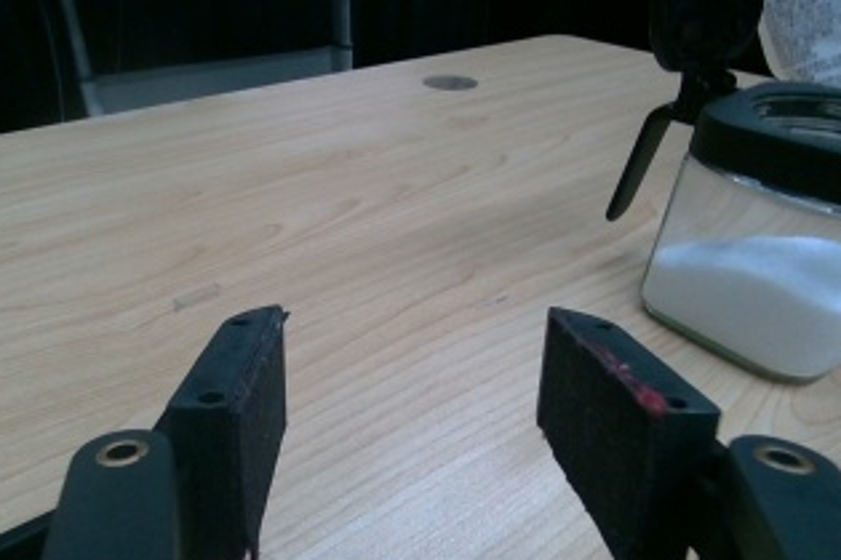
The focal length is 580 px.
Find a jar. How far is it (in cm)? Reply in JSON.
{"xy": [783, 260], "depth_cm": 18.9}
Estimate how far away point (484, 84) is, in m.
0.514
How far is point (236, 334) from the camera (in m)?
0.092
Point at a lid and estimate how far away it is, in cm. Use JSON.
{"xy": [823, 140], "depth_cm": 17.1}
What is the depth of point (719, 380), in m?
0.208
